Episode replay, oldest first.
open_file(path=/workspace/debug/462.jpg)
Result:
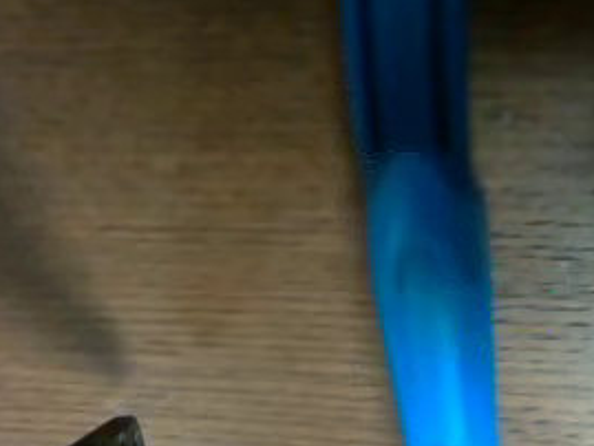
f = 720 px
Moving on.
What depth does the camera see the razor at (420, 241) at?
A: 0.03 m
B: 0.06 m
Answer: B
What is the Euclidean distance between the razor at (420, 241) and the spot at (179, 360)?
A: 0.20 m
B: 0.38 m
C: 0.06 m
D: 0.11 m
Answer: C
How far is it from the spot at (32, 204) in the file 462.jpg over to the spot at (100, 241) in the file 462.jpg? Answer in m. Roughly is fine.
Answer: 0.01 m
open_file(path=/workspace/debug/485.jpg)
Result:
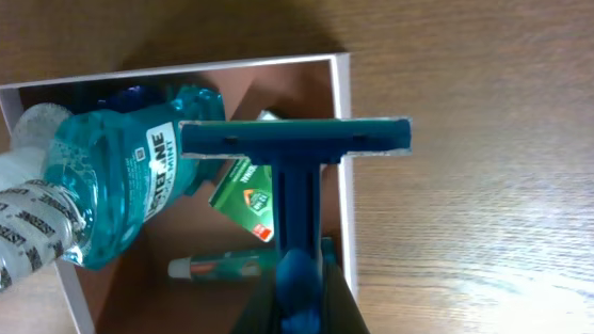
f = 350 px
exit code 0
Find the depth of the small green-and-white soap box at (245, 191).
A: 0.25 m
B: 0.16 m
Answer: A
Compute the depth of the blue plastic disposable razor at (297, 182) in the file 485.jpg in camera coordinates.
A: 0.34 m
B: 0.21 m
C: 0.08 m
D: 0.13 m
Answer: C
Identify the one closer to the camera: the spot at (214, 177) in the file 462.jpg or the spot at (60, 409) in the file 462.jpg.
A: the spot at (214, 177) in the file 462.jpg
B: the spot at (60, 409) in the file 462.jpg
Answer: A
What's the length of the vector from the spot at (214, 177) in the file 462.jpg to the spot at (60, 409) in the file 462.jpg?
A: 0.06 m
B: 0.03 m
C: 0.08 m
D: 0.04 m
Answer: A
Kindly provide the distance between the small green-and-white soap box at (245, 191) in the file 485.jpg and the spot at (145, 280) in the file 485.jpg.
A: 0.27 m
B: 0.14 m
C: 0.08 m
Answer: B
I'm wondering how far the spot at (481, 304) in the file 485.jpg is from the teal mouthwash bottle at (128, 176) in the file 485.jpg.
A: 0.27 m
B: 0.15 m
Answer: A
